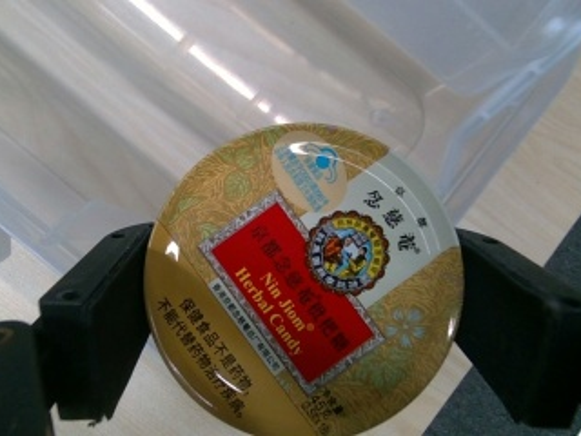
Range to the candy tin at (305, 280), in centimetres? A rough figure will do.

Depth: 7 centimetres.

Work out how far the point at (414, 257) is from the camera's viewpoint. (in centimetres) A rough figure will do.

Its depth is about 8 centimetres.

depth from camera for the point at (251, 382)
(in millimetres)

Its depth is about 72 millimetres.

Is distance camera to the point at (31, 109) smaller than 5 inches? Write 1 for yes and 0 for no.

0

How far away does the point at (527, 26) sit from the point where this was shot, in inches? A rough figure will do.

10 inches or so.

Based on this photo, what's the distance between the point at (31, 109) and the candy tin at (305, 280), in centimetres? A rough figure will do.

Straight line: 22 centimetres.

